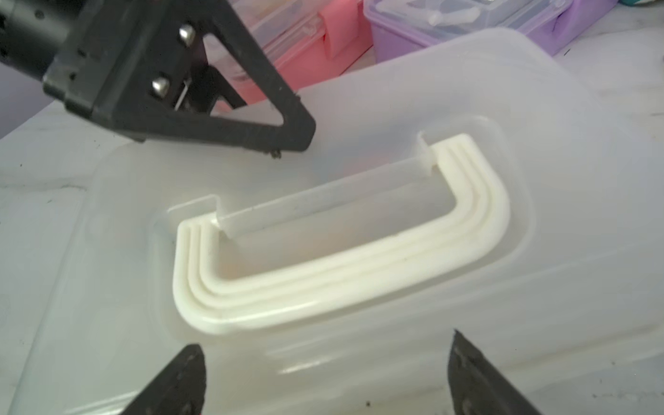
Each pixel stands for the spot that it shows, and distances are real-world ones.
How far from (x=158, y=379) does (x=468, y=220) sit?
0.105 m

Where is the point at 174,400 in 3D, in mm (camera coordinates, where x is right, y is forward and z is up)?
(-38, 80, -43)

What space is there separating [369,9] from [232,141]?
0.832ft

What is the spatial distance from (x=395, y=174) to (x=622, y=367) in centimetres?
18.0

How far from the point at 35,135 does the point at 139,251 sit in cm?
49.3

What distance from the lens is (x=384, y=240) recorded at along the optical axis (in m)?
0.120

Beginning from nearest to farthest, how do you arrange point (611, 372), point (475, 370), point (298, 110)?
point (475, 370), point (298, 110), point (611, 372)

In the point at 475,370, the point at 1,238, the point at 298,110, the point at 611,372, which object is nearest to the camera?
the point at 475,370

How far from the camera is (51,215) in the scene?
0.356m

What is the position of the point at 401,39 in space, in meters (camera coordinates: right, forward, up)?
(0.065, 0.292, 0.149)

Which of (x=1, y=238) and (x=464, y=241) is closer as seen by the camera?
(x=464, y=241)

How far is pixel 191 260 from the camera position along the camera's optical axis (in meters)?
0.130

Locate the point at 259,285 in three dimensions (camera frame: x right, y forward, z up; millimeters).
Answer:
(-27, 121, -27)

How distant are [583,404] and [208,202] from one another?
227 mm

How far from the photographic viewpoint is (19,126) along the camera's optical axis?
1.592 feet

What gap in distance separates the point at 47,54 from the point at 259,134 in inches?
4.00

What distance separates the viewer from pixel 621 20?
1.141 feet

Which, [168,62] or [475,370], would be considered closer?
[475,370]

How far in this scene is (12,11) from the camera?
0.419ft

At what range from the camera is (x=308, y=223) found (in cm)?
14.1

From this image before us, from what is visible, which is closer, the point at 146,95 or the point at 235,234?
the point at 146,95

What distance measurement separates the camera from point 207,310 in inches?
4.74

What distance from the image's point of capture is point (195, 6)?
0.416ft
